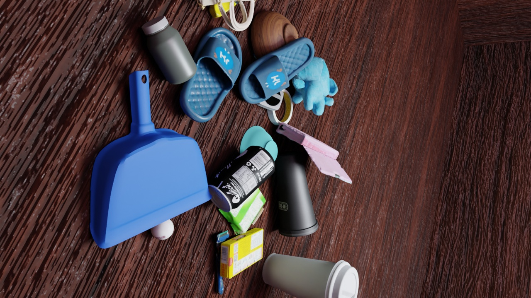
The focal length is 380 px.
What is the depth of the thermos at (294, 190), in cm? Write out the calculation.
Opposite edges: (293, 155), (298, 236)
Real span across the line of sight ~ 21.4 cm
Span in pixels = sqrt((298 - 293)**2 + (236 - 155)**2) = 81 px
Depth = focal length * real span / span in pixels = 380 * 21.4 / 81 = 100.4 cm
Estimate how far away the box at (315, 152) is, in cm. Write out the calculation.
Opposite edges: (279, 123), (351, 183)
Real span across the line of sight ~ 24.8 cm
Span in pixels = sqrt((351 - 279)**2 + (183 - 123)**2) = 94 px
Depth = focal length * real span / span in pixels = 380 * 24.8 / 94 = 100.3 cm
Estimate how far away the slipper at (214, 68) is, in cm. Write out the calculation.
Opposite edges: (229, 31), (194, 120)
Real span across the line of sight ~ 18.8 cm
Span in pixels = sqrt((229 - 194)**2 + (120 - 31)**2) = 96 px
Depth = focal length * real span / span in pixels = 380 * 18.8 / 96 = 74.4 cm
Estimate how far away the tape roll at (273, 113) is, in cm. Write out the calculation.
Opposite edges: (291, 97), (271, 122)
Real span across the line of sight ~ 8.3 cm
Span in pixels = sqrt((291 - 271)**2 + (122 - 97)**2) = 32 px
Depth = focal length * real span / span in pixels = 380 * 8.3 / 32 = 98.6 cm
